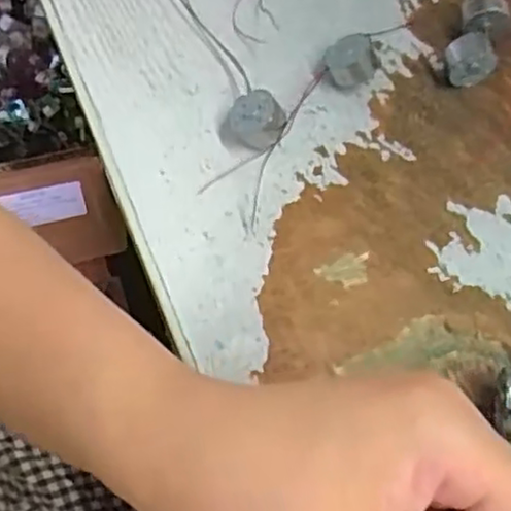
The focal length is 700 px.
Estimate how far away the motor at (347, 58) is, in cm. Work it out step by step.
Edge pixels: (325, 71), (375, 54)
Real size: about 2.6 cm
Size in the image = sqrt((375 - 325)^2 + (71 - 54)^2) = 53 px
Depth = focal length * real size / size in the image = 700 * 2.6 / 53 = 34.3 cm
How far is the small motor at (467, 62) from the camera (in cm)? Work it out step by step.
Edge pixels: (470, 31), (470, 87)
Real size: about 2.6 cm
Size in the image = 87 - 31 = 56 px
Depth = focal length * real size / size in the image = 700 * 2.6 / 56 = 32.5 cm
